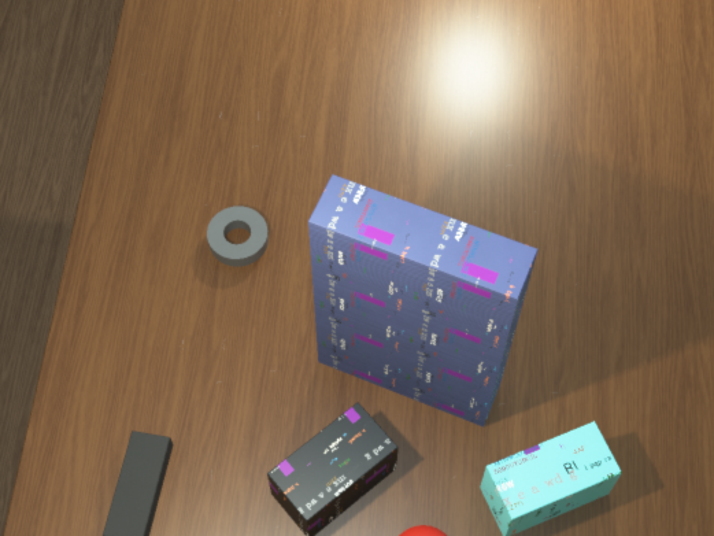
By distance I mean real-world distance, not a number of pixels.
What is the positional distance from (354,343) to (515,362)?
0.202 m

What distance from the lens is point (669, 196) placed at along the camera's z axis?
4.725ft

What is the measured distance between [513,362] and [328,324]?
0.765 feet

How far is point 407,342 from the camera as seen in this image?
1194mm

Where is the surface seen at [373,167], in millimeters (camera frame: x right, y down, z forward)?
(20, -121, 1458)

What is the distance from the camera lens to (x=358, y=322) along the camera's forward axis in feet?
3.948

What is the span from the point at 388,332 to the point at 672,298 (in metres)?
0.380

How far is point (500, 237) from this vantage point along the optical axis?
1.052 meters

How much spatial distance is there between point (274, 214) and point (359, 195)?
37.0cm

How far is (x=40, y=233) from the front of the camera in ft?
7.853

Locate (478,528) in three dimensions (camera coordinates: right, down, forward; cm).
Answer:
(12.7, 27.1, 125.5)

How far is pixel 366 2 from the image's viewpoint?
1576 millimetres

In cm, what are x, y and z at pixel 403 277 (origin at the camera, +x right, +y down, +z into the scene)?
(4.2, 0.9, 107.8)

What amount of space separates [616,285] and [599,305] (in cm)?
3.3

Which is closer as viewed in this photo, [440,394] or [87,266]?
[440,394]

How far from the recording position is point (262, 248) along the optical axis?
139.2 cm

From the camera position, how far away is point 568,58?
153.5cm

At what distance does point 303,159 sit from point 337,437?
0.389m

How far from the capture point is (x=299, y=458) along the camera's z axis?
3.986 ft
